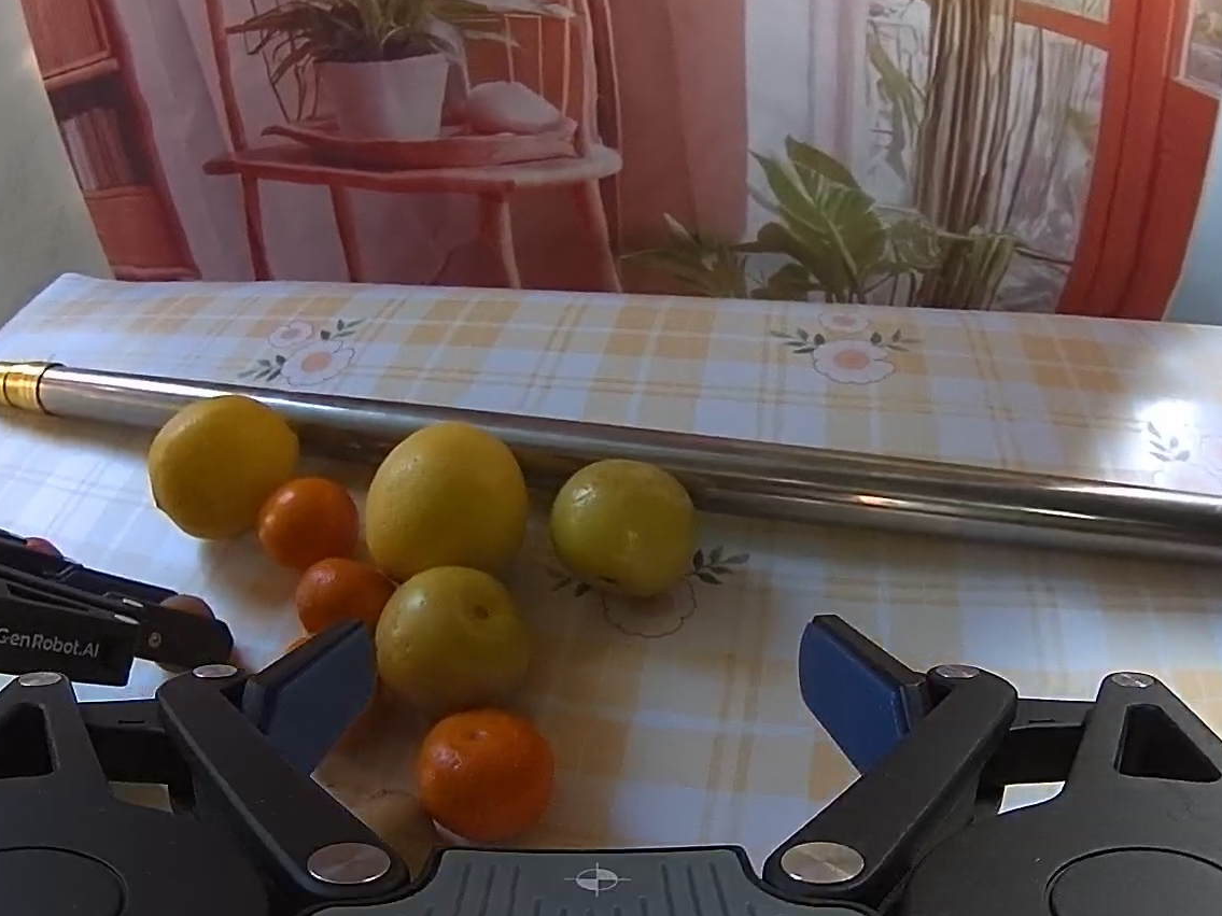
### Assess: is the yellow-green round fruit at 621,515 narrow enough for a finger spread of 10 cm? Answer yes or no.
yes

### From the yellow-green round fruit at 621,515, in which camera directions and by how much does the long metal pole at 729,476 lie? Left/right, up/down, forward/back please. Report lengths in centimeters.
right by 3.9 cm, up by 1.1 cm and forward by 3.0 cm

